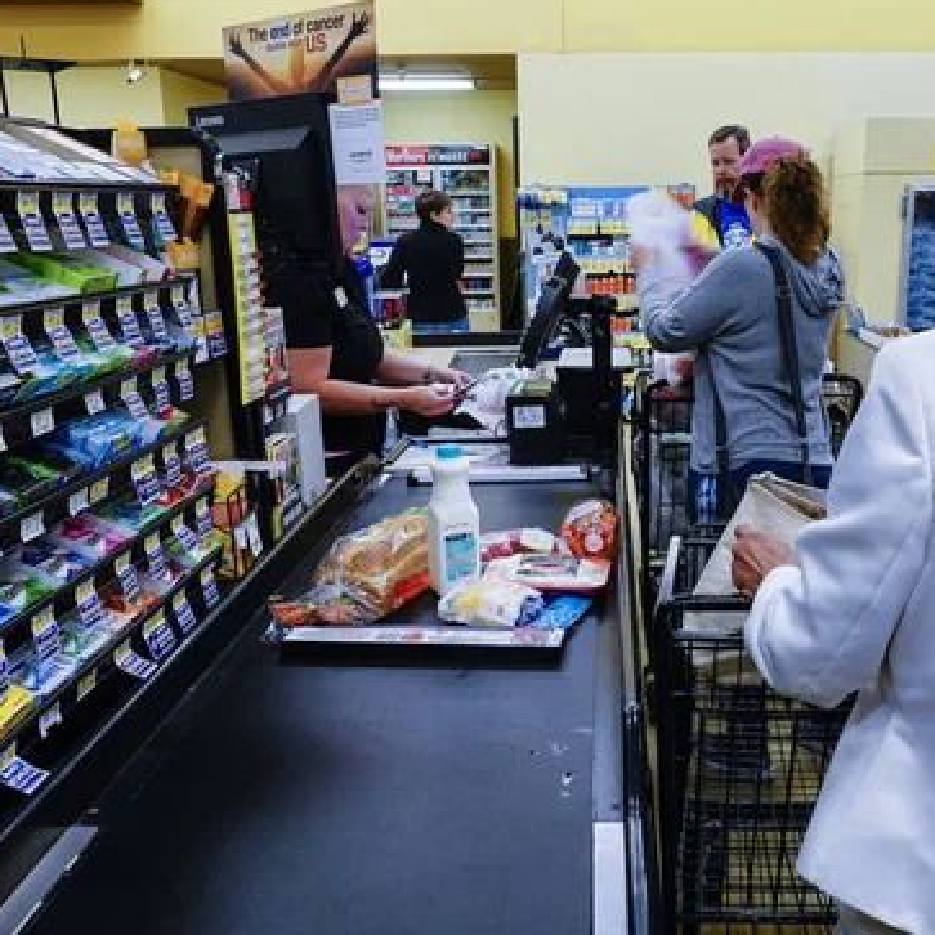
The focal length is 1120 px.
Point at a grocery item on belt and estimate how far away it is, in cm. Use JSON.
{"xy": [490, 604], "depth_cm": 164.1}
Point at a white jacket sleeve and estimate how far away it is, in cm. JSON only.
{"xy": [853, 555], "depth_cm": 110.8}
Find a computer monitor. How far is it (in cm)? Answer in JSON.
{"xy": [549, 310], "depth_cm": 265.2}
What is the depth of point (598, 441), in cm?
258.2
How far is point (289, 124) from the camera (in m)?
2.488
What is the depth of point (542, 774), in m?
1.340
